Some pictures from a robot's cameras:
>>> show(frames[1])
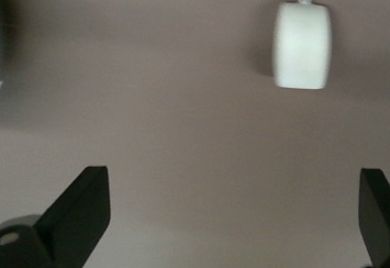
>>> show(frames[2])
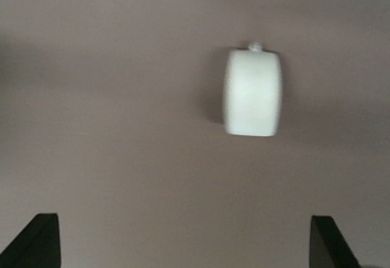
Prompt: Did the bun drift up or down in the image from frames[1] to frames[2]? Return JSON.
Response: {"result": "down"}

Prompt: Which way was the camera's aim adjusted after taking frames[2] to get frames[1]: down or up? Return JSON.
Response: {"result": "down"}

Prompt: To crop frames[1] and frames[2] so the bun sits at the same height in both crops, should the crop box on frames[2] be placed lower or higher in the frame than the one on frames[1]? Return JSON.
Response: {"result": "lower"}

